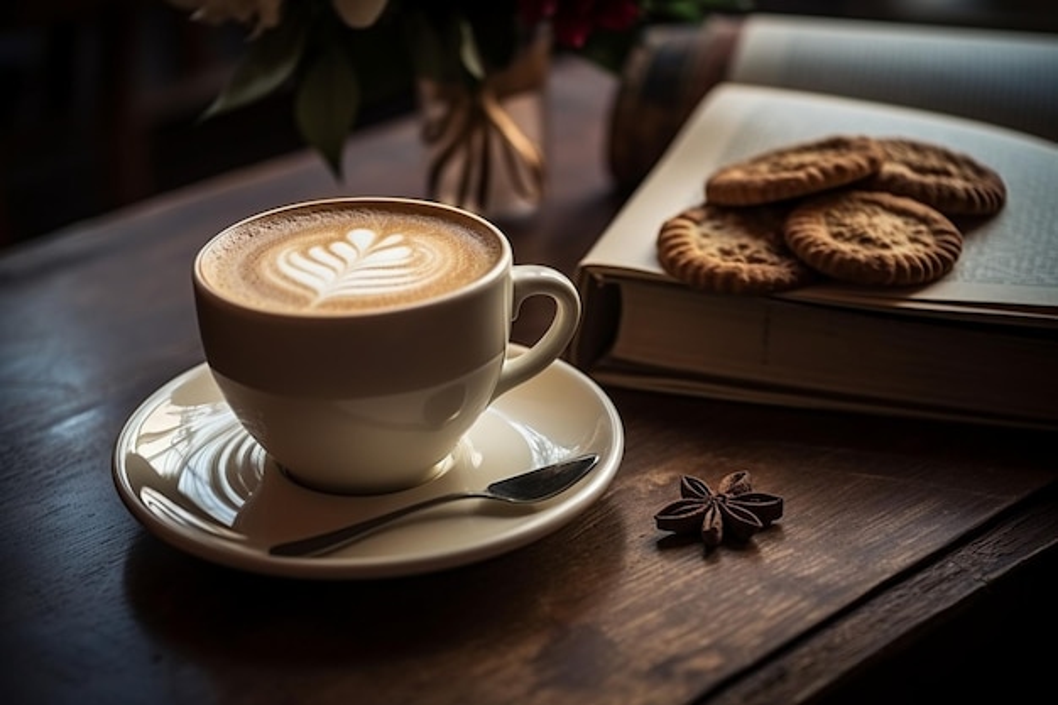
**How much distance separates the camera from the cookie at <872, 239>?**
67.7 centimetres

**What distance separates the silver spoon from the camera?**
60.1 centimetres

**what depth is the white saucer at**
60.1 centimetres

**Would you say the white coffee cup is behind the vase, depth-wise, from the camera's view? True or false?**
false

